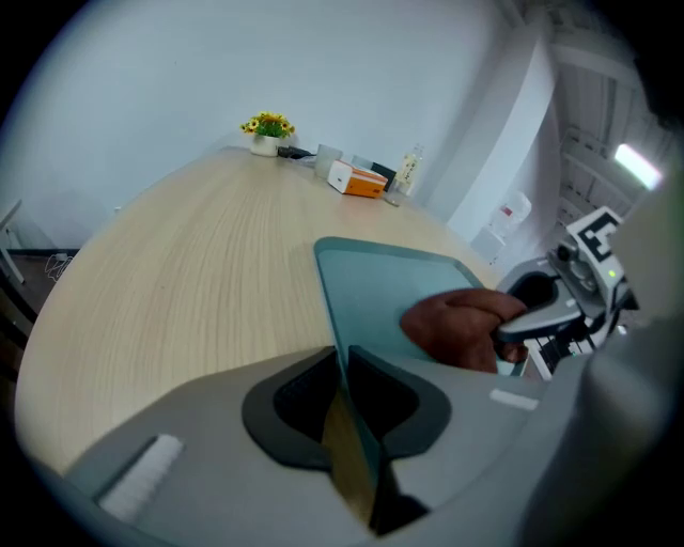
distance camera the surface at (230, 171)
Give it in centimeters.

30.3 centimeters.

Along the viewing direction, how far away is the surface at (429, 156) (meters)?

0.843 meters.

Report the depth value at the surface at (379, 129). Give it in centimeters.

66.9 centimeters.

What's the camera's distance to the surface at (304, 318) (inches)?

4.9 inches.

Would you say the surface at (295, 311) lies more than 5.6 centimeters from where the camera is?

Yes.

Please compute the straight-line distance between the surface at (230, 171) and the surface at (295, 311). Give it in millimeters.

395 millimeters.

